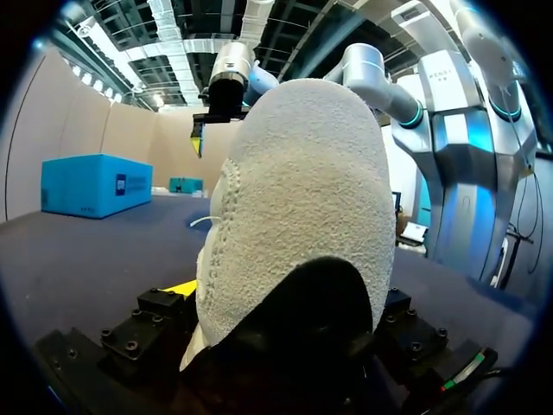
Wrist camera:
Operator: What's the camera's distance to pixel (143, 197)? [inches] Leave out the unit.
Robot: 20.5
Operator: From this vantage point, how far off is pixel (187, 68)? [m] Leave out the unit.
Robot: 3.186
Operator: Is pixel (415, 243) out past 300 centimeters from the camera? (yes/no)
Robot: no
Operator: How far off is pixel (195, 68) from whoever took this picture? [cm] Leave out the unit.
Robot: 354.3
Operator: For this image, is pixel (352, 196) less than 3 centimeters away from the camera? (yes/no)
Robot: no
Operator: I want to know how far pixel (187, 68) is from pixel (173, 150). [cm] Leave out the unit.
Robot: 307.2
